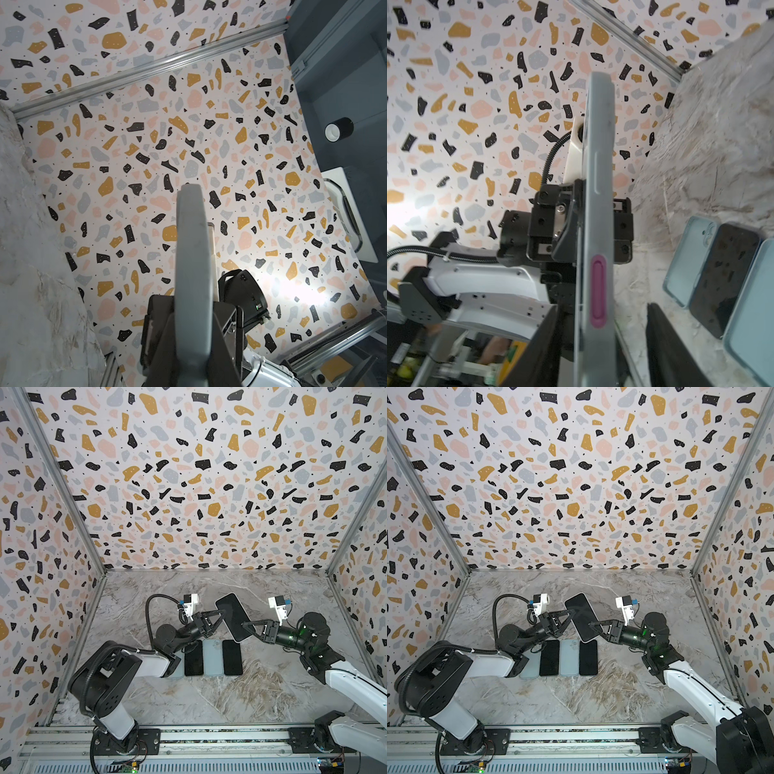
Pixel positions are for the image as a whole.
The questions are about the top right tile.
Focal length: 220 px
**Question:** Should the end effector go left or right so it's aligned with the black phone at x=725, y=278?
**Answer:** right

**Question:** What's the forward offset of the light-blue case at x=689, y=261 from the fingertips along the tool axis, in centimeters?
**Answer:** about 23.6 centimeters

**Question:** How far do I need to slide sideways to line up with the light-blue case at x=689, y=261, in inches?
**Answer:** 6.2 inches to the right

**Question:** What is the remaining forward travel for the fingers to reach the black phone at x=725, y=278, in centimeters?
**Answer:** about 16.6 centimeters

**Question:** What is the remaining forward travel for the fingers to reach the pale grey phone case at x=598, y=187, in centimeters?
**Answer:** about 1.3 centimeters

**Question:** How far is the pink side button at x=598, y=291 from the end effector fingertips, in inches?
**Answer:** about 1.2 inches

